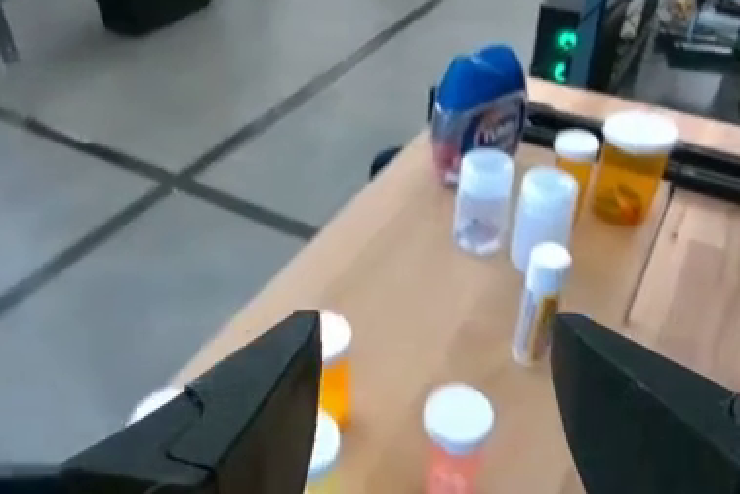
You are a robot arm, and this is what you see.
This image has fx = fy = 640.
<question>Should the photographer's focus distance for the white cap @ (x=457, y=416) be set nearer or farther compared with that for the blue-capped bottle @ (x=479, y=94)?
[A] farther [B] nearer</question>
<answer>B</answer>
<question>With equal real widths, which would appear narrower in the image: the white cap @ (x=457, y=416) or the blue-capped bottle @ (x=479, y=94)?
[A] the blue-capped bottle [B] the white cap</question>
<answer>A</answer>
